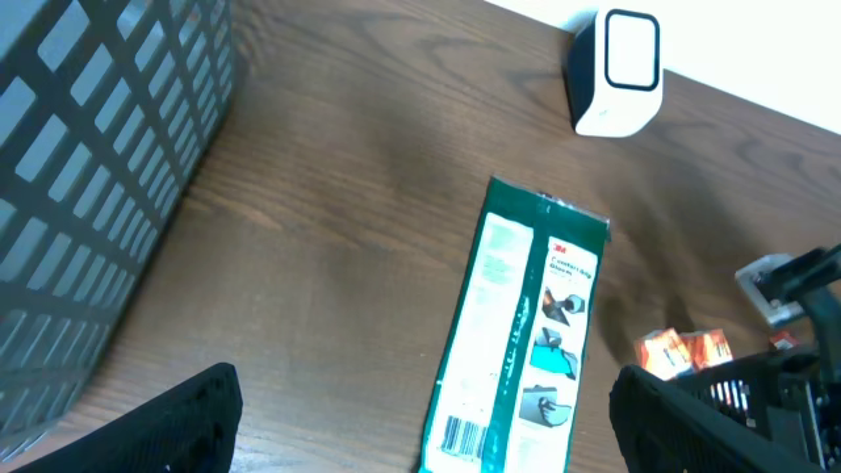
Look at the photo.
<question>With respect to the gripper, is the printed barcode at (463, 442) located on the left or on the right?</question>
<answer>Right, I think.</answer>
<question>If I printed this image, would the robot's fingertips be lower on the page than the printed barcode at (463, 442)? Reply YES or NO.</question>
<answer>NO.</answer>
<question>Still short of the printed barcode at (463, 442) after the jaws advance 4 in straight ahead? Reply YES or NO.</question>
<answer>YES</answer>
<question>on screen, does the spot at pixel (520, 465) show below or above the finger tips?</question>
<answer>The spot at pixel (520, 465) appears below the finger tips in the picture.</answer>
